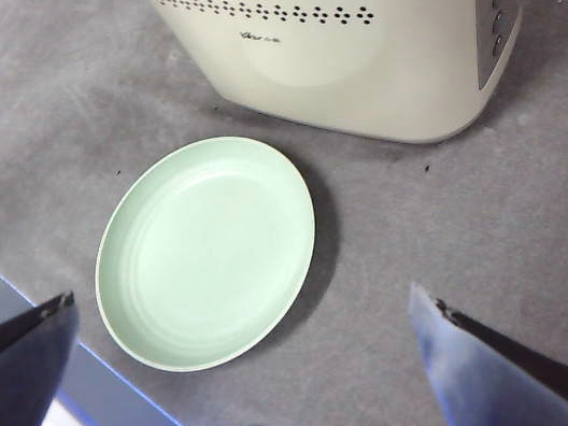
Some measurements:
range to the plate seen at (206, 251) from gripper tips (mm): 272
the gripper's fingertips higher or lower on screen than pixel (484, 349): higher
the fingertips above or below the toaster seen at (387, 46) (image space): below
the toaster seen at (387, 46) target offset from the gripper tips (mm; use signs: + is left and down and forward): [-78, -60, 173]
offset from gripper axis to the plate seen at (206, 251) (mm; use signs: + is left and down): [36, 105]
